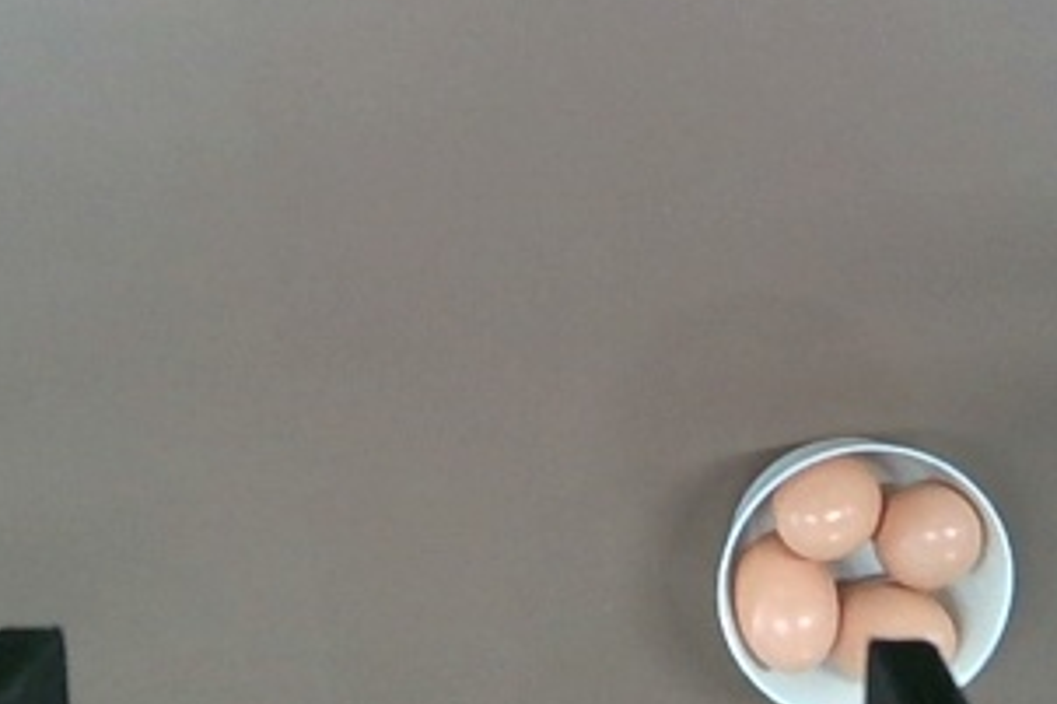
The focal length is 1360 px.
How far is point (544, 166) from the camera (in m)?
0.559
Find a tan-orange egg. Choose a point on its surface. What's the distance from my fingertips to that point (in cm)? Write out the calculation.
Where the fingertips would meet: pixel (479, 667), depth ≈ 16.4 cm
Tan-orange egg: pixel (883, 607), depth ≈ 53.8 cm
Ahead = object depth − fingertip depth = 53.8 − 16.4 = 37.4 cm
Right of the fingertips ≈ 13.6 cm
Down from the fingertips ≈ 11.3 cm
Total distance = √(ahead² + right² + down²) = √(37.4² + 13.6² + 11.3²) = 41.4 cm
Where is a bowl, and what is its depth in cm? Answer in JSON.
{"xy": [820, 695], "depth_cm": 54.5}
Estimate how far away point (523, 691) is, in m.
0.586
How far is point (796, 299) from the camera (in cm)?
56.8
